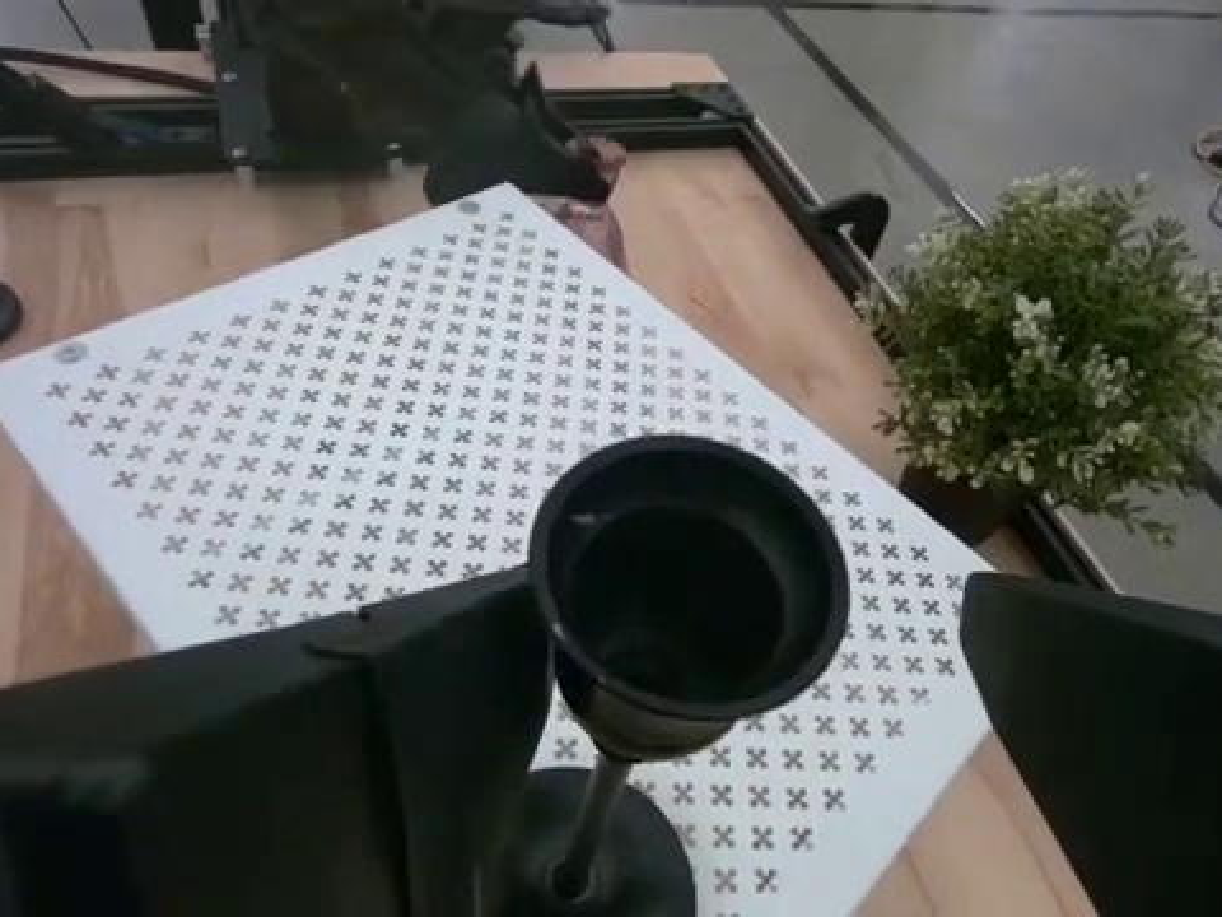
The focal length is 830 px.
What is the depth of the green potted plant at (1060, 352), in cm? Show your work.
Physical size: about 16.2 cm
Edge pixels: (1058, 174), (1062, 503)
Apparent size = sqrt((1062 - 1058)^2 + (503 - 174)^2) = 329 px
Depth = focal length * physical size / apparent size = 830 * 16.2 / 329 = 40.9 cm
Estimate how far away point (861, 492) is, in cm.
32.0
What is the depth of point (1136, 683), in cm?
7.4
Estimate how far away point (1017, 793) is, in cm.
41.4
